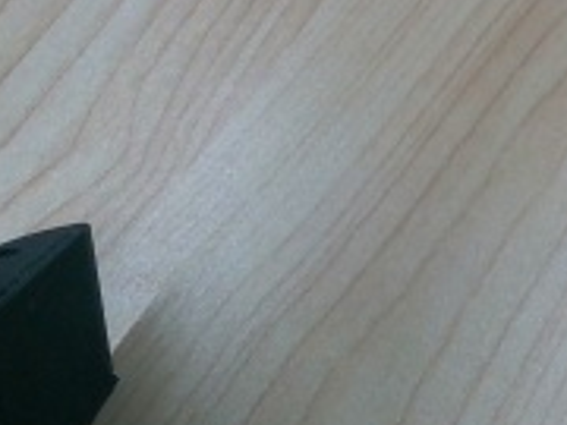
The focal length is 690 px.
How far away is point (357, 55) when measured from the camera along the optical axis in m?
0.12

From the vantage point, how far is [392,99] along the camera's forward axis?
117mm

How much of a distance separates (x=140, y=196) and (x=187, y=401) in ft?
0.11

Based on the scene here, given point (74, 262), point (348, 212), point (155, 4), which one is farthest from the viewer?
point (155, 4)

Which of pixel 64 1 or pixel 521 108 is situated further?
pixel 64 1

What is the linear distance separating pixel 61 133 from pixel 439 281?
68mm

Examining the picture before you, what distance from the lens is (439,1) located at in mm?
125

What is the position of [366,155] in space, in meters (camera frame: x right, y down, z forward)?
(0.014, -0.009, 0.112)

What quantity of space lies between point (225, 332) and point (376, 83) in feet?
0.16

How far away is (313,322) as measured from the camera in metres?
0.10

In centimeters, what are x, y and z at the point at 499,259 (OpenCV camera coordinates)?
(3.3, 0.7, 10.1)

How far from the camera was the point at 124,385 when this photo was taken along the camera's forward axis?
0.10m

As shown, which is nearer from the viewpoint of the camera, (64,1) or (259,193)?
(259,193)

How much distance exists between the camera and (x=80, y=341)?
0.08 meters

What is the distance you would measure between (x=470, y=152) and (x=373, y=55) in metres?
0.03

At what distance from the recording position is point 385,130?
0.11 m

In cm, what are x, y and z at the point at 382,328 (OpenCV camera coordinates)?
(1.5, 1.7, 9.8)

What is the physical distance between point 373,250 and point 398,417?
2.6 centimetres

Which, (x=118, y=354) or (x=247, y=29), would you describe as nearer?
(x=118, y=354)

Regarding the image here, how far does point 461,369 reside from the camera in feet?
0.31

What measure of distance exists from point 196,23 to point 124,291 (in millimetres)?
52

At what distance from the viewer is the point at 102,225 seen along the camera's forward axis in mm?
112

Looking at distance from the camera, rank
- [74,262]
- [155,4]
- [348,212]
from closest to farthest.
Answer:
1. [74,262]
2. [348,212]
3. [155,4]
